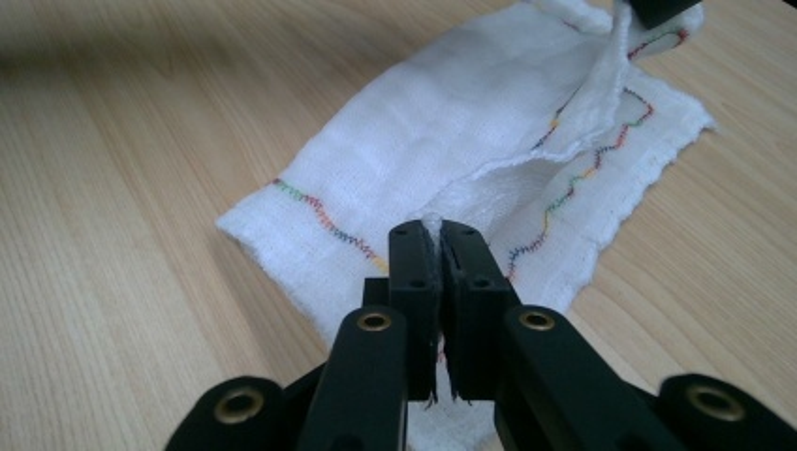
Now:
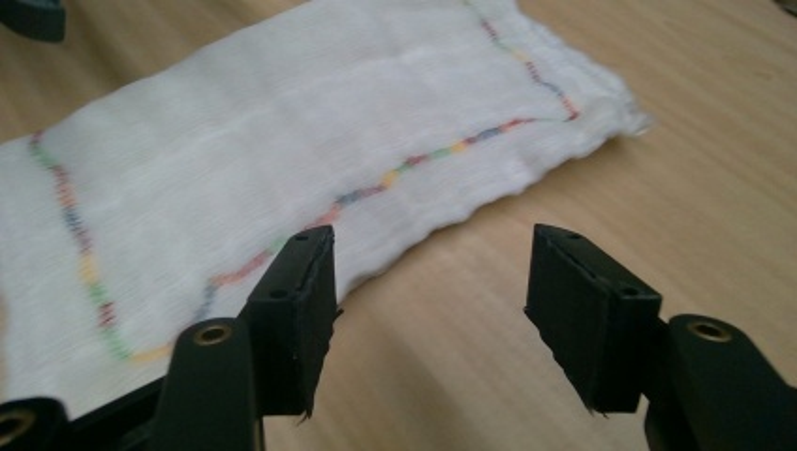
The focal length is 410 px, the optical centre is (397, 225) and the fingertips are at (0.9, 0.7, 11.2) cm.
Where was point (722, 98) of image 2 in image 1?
[778, 185]
